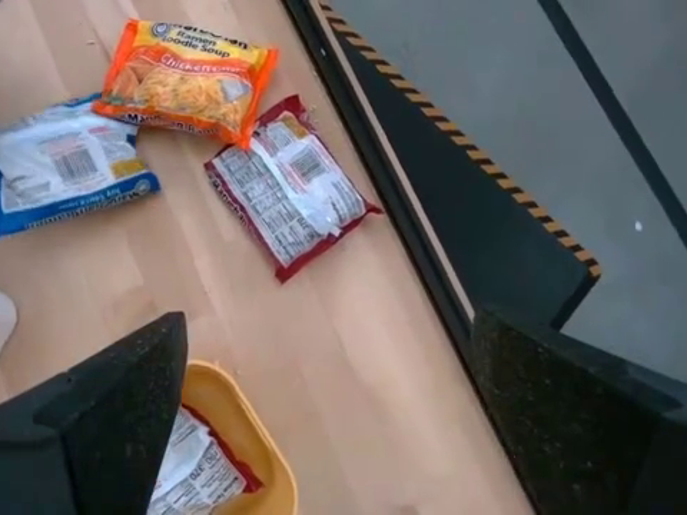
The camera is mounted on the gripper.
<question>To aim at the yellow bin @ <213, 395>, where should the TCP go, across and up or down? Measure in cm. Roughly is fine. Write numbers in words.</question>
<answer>left by six centimetres and down by seventeen centimetres</answer>
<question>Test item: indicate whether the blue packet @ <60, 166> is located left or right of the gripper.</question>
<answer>left</answer>
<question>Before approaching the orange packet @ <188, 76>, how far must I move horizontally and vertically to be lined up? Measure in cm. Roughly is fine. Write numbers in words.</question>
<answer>left by ten centimetres and up by six centimetres</answer>
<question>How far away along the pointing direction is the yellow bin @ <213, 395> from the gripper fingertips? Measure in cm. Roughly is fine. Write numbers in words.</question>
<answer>twenty-one centimetres</answer>
